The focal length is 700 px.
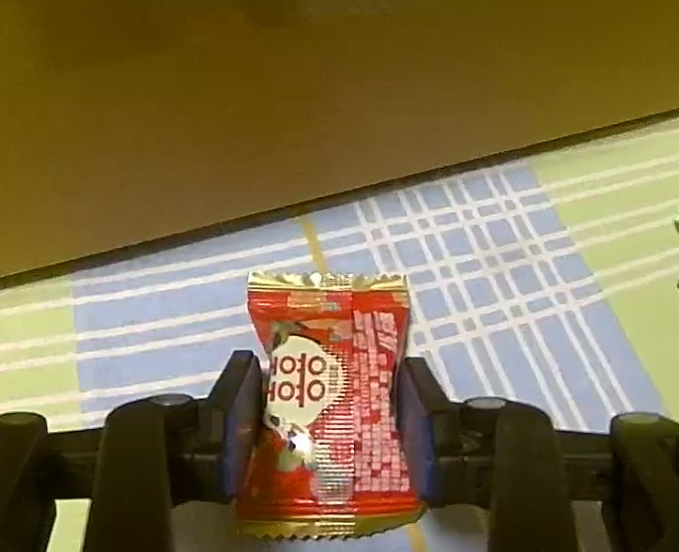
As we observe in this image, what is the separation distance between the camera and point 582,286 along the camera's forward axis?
197mm

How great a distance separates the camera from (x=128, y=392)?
0.568 ft

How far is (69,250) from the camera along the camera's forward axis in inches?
7.17

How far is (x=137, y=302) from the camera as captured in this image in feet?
0.62

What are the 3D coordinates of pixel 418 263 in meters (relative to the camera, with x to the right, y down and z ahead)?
(0.022, -0.004, 0.199)

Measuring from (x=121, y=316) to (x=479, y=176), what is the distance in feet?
0.38

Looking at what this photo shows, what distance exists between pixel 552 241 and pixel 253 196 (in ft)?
0.30

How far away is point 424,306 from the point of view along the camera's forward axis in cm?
19.2

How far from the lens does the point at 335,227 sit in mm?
205

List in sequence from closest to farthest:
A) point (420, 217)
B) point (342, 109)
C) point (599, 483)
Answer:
point (599, 483)
point (342, 109)
point (420, 217)

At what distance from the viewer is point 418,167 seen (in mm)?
205

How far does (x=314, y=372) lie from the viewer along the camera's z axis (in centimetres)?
14.1

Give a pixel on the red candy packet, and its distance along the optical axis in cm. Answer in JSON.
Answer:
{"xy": [328, 406], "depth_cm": 13.9}

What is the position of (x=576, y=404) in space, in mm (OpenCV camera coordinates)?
(62, 35, 176)

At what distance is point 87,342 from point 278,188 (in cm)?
6.7

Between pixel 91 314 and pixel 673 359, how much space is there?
164mm

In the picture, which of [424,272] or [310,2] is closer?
[310,2]

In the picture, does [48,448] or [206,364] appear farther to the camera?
[206,364]
